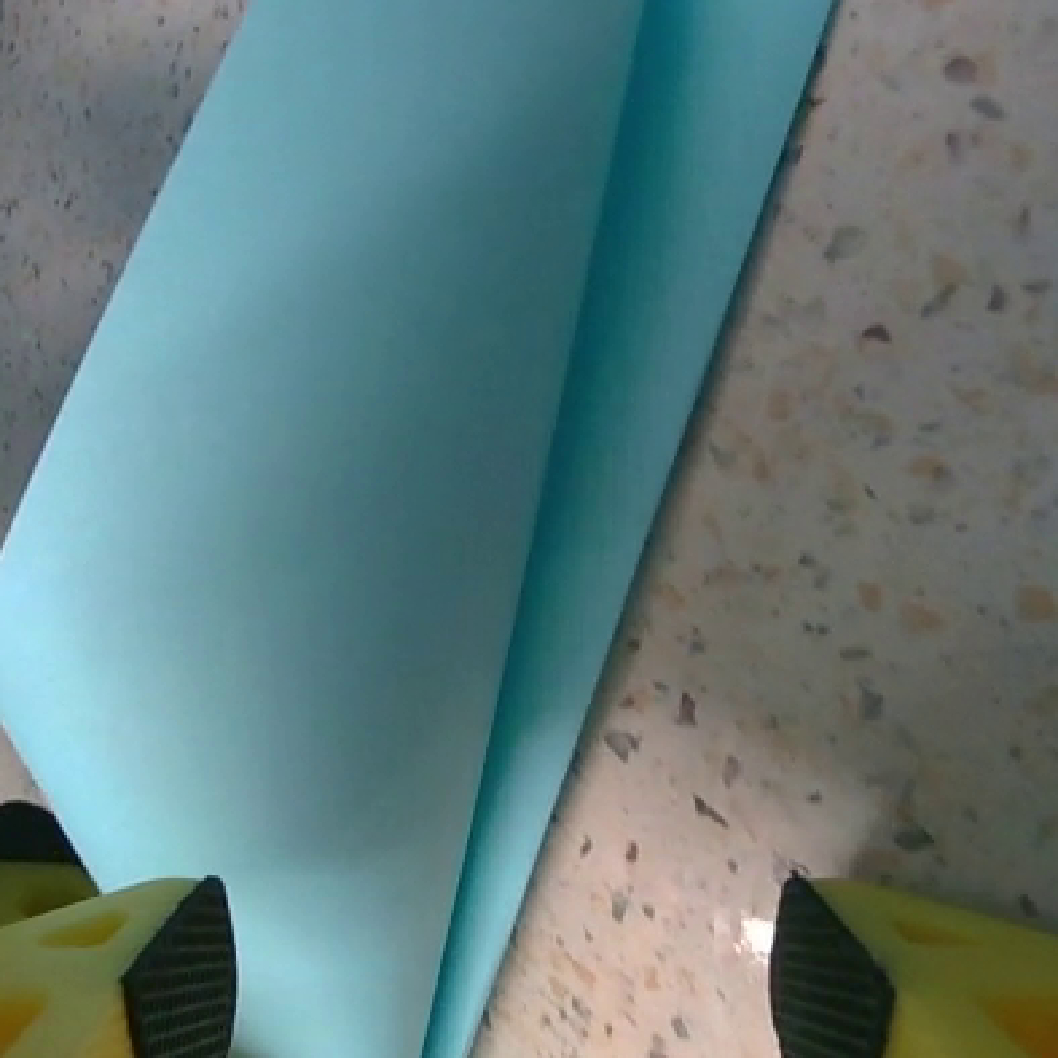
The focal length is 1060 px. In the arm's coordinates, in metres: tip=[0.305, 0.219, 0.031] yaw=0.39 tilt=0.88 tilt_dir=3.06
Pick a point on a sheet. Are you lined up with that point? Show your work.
Sheet: pixel (350, 506)
Spot straight below the gripper: (666, 859)
Error right in the picture ≈ -0.025 m
Error up in the picture ≈ 0.037 m
Picture right, in the arm's axes = (cos(yaw), sin(yaw)) = (cos(0.39), sin(0.39)) = (0.925, 0.380)
Picture up, in the arm's axes = (-sin(yaw), cos(yaw)) = (-0.380, 0.925)
Move = error right × picture right + error up × picture up = -0.025 × (0.925, 0.380) + 0.037 × (-0.380, 0.925) = (-0.037, 0.025) m
Goal = tip + move = (0.305, 0.219) + (-0.037, 0.025) = (0.268, 0.244) m
Distance to move = √((-0.037)² + 0.025²) = 0.045 m
Lined up (within 0.02 m)? 0.045 ≥ 0.02, so no
